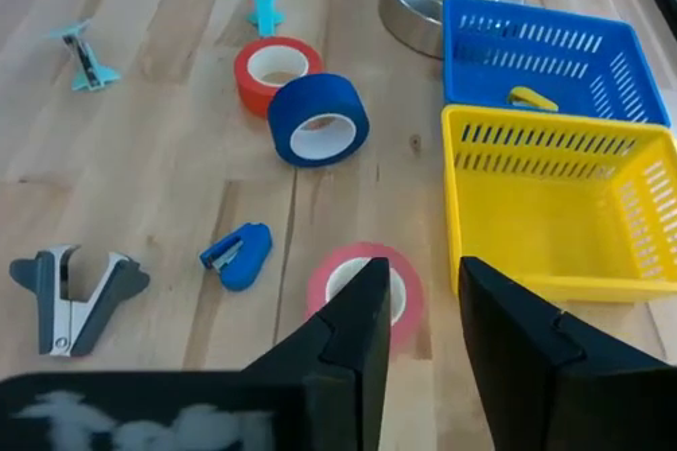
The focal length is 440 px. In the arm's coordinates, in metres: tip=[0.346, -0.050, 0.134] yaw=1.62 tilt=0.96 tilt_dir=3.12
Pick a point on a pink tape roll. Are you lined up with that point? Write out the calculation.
Pink tape roll: pixel (347, 260)
Where the gripper would land if lowered vertically: (385, 398)
Error right in the image ≈ -0.024 m
Error up in the image ≈ 0.065 m
Image right, in the arm's axes = (cos(yaw), sin(yaw)) = (cos(1.62), sin(1.62)) = (-0.049, 0.999)
Image up, in the arm's axes = (-sin(yaw), cos(yaw)) = (-0.999, -0.049)
Move = error right × image right + error up × image up = -0.024 × (-0.049, 0.999) + 0.065 × (-0.999, -0.049) = (-0.064, -0.027) m
New position = tip + move = (0.346, -0.050) + (-0.064, -0.027) = (0.282, -0.077) m
Distance to move = √((-0.064)² + (-0.027)²) = 0.069 m
Lined up (within 0.02 m)? 0.069 ≥ 0.02, so no
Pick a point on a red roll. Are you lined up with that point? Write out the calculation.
Red roll: pixel (281, 55)
Where the gripper would land if lowered vertically: (385, 398)
Error right in the image ≈ -0.082 m
Error up in the image ≈ 0.228 m
Image right, in the arm's axes = (cos(yaw), sin(yaw)) = (cos(1.62), sin(1.62)) = (-0.049, 0.999)
Image up, in the arm's axes = (-sin(yaw), cos(yaw)) = (-0.999, -0.049)
Move = error right × image right + error up × image up = -0.082 × (-0.049, 0.999) + 0.228 × (-0.999, -0.049) = (-0.224, -0.093) m
New position = tip + move = (0.346, -0.050) + (-0.224, -0.093) = (0.122, -0.143) m
Distance to move = √((-0.224)² + (-0.093)²) = 0.243 m
Lined up (within 0.02 m)? 0.243 ≥ 0.02, so no
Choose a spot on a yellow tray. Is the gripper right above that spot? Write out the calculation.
Yellow tray: pixel (575, 209)
Where the gripper would land if lowered vertically: (385, 398)
Error right in the image ≈ 0.133 m
Error up in the image ≈ 0.127 m
Image right, in the arm's axes = (cos(yaw), sin(yaw)) = (cos(1.62), sin(1.62)) = (-0.049, 0.999)
Image up, in the arm's axes = (-sin(yaw), cos(yaw)) = (-0.999, -0.049)
Move = error right × image right + error up × image up = 0.133 × (-0.049, 0.999) + 0.127 × (-0.999, -0.049) = (-0.133, 0.127) m
New position = tip + move = (0.346, -0.050) + (-0.133, 0.127) = (0.213, 0.077) m
Distance to move = √((-0.133)² + 0.127²) = 0.184 m
Lined up (within 0.02 m)? 0.184 ≥ 0.02, so no
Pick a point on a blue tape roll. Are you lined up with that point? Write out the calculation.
Blue tape roll: pixel (315, 100)
Where the gripper would land if lowered vertically: (385, 398)
Error right in the image ≈ -0.048 m
Error up in the image ≈ 0.149 m
Image right, in the arm's axes = (cos(yaw), sin(yaw)) = (cos(1.62), sin(1.62)) = (-0.049, 0.999)
Image up, in the arm's axes = (-sin(yaw), cos(yaw)) = (-0.999, -0.049)
Move = error right × image right + error up × image up = -0.048 × (-0.049, 0.999) + 0.149 × (-0.999, -0.049) = (-0.146, -0.055) m
New position = tip + move = (0.346, -0.050) + (-0.146, -0.055) = (0.200, -0.105) m
Distance to move = √((-0.146)² + (-0.055)²) = 0.156 m
Lined up (within 0.02 m)? 0.156 ≥ 0.02, so no
